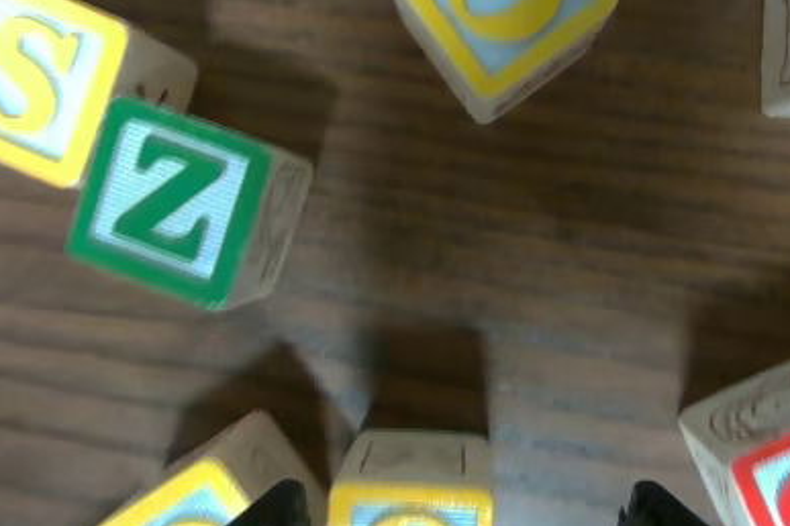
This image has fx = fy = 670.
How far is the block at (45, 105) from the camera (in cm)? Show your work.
True size ≈ 3.0 cm
Edges: (18, 169), (88, 6)
Apparent size = sqrt((88 - 18)^2 + (169 - 6)^2) = 177 px
Distance from the camera = focal length * true size / apparent size = 670 * 3.0 / 177 = 11.4 cm
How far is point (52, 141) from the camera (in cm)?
11.2
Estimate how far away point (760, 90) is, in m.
0.140
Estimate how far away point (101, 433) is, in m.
0.148
